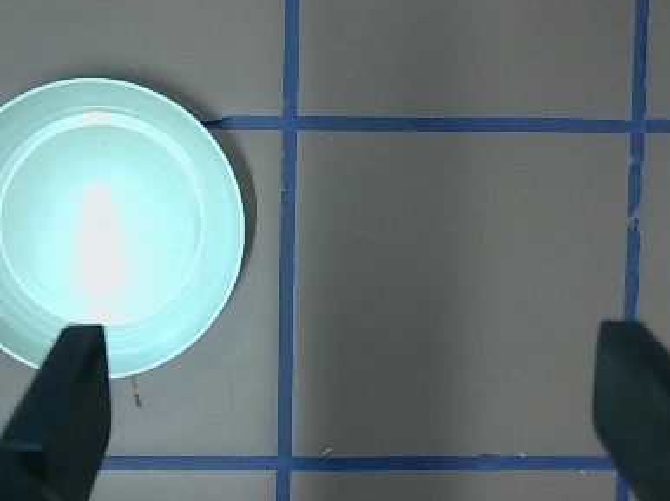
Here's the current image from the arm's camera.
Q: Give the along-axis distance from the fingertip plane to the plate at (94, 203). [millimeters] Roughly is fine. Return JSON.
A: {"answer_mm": 370}
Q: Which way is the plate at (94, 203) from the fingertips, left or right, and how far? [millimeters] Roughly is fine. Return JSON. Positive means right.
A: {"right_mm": -151}
